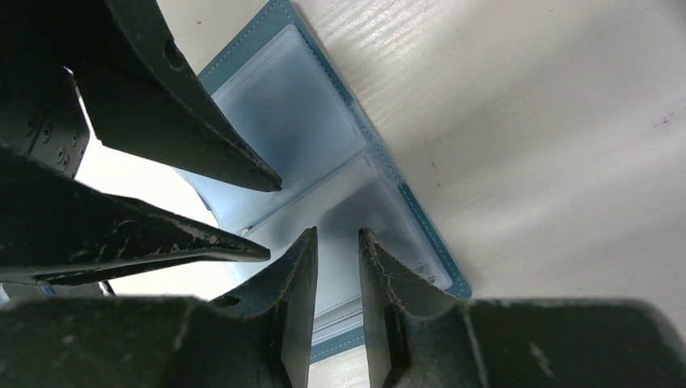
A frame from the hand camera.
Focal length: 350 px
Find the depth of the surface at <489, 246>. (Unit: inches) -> 5.8
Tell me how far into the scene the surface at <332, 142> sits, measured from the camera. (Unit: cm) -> 15.9
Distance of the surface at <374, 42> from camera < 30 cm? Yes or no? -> yes
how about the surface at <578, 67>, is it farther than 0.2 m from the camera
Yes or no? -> no
